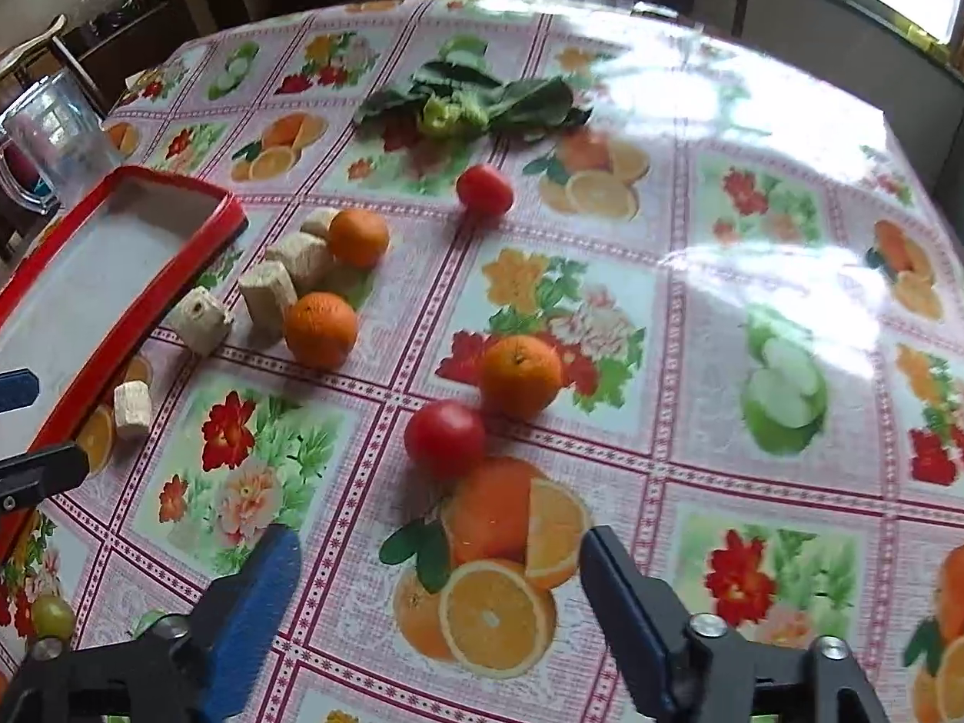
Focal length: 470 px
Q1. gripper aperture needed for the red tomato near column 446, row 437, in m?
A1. Maybe 0.03 meters.

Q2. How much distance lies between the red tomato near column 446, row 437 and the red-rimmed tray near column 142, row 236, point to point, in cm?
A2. It comes to 31 centimeters.

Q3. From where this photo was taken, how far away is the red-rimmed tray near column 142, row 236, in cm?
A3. Estimated at 31 centimeters.

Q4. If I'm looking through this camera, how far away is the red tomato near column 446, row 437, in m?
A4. The red tomato near column 446, row 437 sits about 0.18 meters away.

